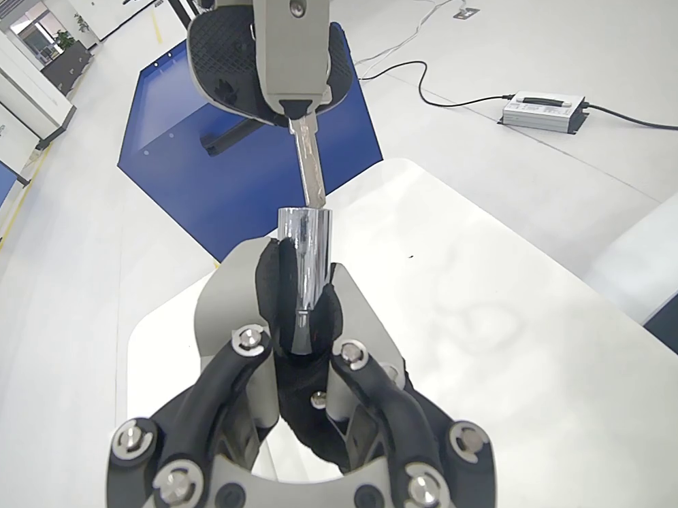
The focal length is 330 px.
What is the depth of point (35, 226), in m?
3.176
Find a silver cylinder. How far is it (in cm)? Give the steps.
Pixel: (305, 226)
Edge pixels: (304, 207), (304, 353)
Size in the image = 353 - 207 = 146 px
True size ≈ 5.0 cm
Distance = focal length * true size / size in the image = 330 * 5.0 / 146 = 11.3 cm
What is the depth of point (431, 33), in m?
2.016
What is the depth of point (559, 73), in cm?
137.1
